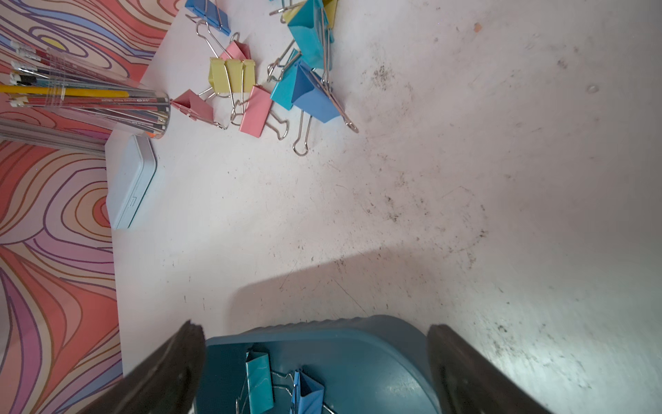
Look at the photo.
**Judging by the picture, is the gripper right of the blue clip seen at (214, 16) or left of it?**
Right.

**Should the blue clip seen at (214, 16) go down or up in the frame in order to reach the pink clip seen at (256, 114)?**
Down.

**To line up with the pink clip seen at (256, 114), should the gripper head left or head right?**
Left.

